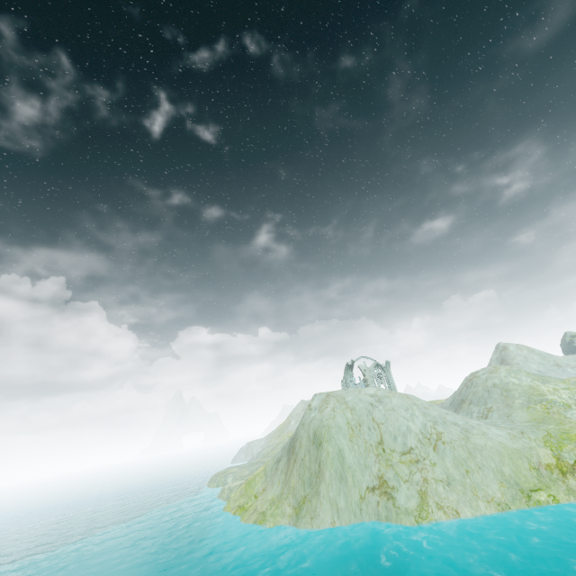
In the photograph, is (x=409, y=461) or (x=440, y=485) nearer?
(x=440, y=485)

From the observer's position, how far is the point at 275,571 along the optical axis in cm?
1831

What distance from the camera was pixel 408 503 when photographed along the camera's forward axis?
18359 millimetres

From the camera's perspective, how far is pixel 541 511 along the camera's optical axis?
1599 centimetres

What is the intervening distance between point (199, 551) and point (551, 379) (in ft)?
112

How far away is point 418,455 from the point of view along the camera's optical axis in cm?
2062

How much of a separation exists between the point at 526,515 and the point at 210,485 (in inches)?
1729

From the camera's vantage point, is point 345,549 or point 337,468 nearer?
point 345,549

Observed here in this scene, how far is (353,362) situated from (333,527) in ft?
125

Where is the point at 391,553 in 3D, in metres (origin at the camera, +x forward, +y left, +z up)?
(17.28, -6.24, -15.96)

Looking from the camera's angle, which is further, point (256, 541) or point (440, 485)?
point (256, 541)

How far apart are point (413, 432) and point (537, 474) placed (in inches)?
282

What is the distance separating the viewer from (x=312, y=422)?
25031 millimetres

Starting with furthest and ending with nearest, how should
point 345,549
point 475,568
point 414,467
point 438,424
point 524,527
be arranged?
point 438,424 > point 414,467 > point 345,549 > point 524,527 > point 475,568

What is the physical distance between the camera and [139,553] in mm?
29422

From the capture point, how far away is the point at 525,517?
15930 millimetres

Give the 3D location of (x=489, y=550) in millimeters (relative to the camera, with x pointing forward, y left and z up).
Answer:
(14812, -10346, -13493)

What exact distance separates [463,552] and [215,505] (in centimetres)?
3007

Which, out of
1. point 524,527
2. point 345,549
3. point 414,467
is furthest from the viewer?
point 414,467

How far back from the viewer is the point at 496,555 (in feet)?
47.5

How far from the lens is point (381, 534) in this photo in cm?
1823

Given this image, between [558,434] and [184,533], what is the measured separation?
37625 millimetres

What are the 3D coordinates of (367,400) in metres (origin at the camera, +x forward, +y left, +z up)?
(25.06, -6.93, -9.83)
